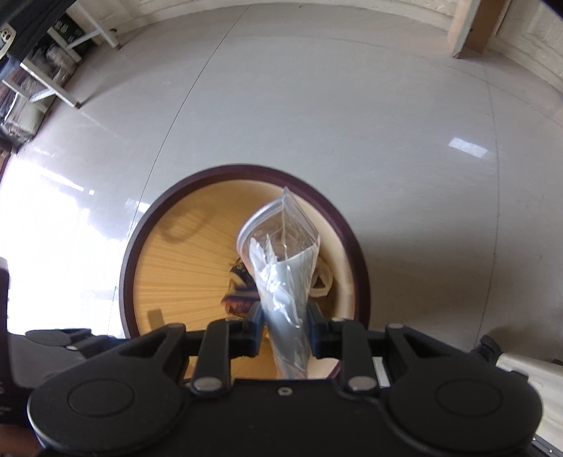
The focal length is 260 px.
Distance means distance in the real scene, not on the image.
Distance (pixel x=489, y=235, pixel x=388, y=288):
24 cm
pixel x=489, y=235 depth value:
40 cm
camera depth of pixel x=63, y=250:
60 cm
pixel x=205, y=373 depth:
6 cm
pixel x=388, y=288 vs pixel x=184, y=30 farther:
pixel x=184, y=30
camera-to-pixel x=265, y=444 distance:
4 cm
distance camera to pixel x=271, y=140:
53 cm
